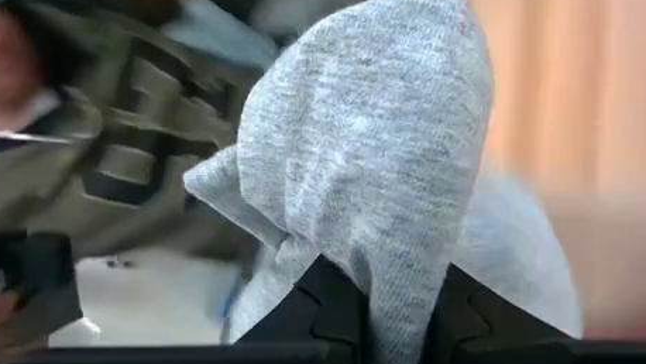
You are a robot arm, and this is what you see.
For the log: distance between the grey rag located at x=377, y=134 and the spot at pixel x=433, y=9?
approx. 1.0 inches
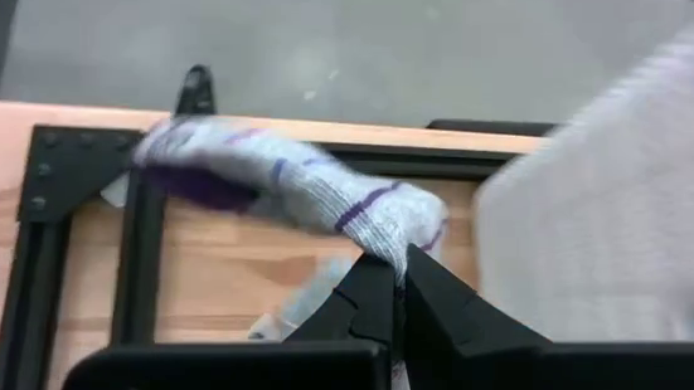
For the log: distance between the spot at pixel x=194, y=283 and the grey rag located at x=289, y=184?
approx. 7.7 inches
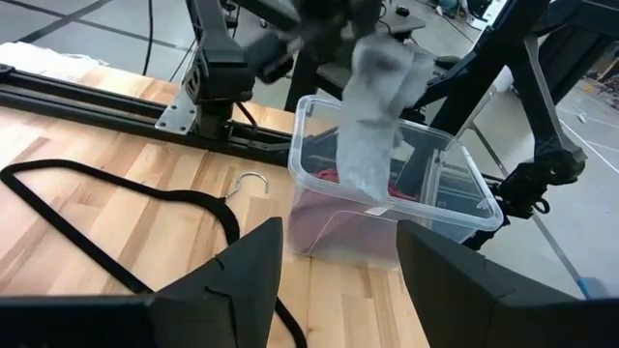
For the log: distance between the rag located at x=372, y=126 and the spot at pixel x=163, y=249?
approx. 11.2 inches
